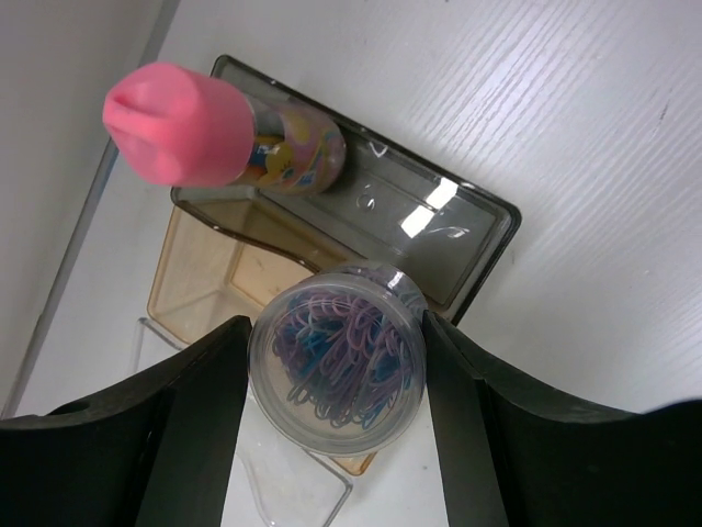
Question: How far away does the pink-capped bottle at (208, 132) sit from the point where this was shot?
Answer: roughly 14.4 cm

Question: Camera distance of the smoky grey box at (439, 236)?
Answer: roughly 24.4 cm

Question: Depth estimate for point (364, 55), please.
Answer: roughly 24.0 cm

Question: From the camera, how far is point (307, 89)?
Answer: roughly 25.8 cm

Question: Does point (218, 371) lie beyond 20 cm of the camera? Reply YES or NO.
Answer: NO

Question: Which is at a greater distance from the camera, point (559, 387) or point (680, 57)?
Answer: point (559, 387)

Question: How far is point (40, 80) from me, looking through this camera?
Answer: roughly 28.0 cm

